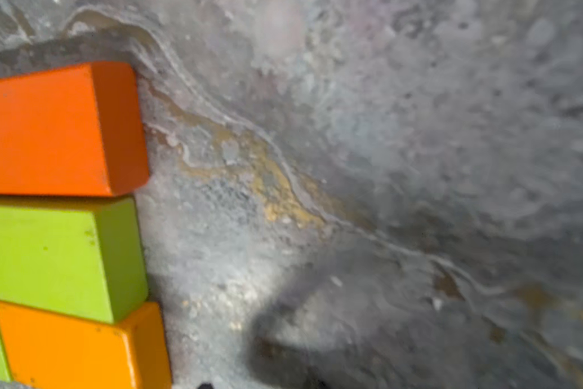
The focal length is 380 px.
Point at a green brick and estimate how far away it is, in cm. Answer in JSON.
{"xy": [54, 255], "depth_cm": 10.1}
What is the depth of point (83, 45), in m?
0.103
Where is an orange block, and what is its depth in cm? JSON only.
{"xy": [43, 132], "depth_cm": 9.2}
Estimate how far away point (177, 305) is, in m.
0.111
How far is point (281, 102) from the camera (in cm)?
8.5
